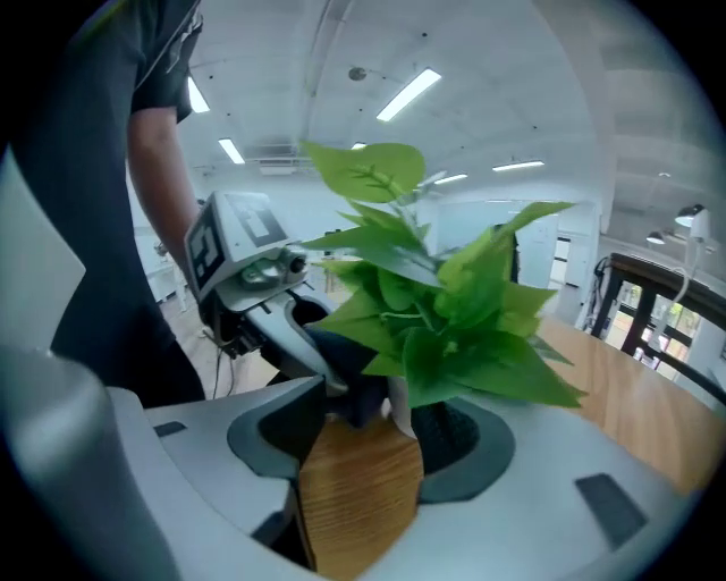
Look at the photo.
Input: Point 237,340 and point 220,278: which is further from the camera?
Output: Point 237,340.
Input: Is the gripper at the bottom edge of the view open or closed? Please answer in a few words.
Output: Open, with the jaws apart
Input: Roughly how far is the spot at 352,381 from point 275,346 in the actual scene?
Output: 6.9 cm.
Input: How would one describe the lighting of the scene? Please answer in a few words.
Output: Bright, with overhead ceiling lights
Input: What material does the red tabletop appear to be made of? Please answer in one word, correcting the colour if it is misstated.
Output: Brown
